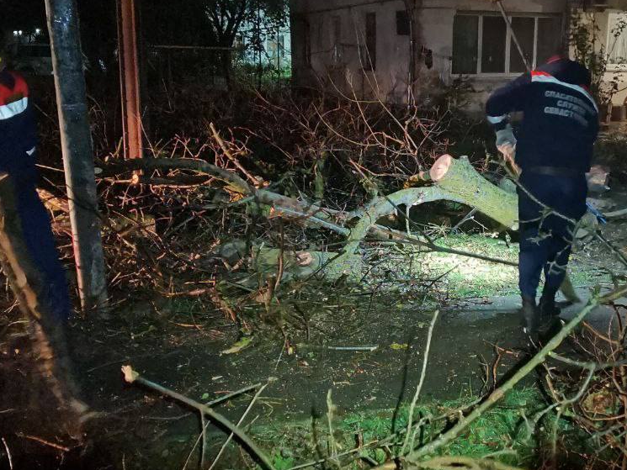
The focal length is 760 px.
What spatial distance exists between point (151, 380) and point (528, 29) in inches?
591

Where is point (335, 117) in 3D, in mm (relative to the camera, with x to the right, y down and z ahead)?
(298, -1556, 9993)

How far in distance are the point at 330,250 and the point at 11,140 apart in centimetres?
243

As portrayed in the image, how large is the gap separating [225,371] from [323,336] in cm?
72

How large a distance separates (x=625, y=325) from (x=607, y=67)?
15.2 meters

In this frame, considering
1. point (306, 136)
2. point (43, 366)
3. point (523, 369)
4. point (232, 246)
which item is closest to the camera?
point (523, 369)

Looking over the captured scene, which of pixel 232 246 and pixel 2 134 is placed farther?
pixel 232 246

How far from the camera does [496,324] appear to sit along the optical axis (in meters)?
4.91

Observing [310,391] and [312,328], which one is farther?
[312,328]

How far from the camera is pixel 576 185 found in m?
4.73

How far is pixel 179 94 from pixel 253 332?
814 centimetres

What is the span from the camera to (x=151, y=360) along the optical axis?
15.1 feet

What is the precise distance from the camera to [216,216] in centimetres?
610

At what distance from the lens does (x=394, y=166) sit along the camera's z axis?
7.54 m

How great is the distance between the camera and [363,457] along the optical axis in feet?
11.4

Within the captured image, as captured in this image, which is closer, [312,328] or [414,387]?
[414,387]

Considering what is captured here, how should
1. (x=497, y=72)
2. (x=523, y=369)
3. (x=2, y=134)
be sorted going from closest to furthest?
(x=523, y=369) < (x=2, y=134) < (x=497, y=72)

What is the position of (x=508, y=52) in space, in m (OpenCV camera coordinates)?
(4.41, -4.13, 16.71)

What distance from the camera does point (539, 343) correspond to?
14.6 feet

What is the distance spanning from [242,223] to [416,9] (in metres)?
11.4

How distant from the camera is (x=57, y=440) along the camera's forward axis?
149 inches

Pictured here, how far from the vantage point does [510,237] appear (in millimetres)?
6758

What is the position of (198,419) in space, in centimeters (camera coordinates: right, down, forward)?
(-57, 92, 385)
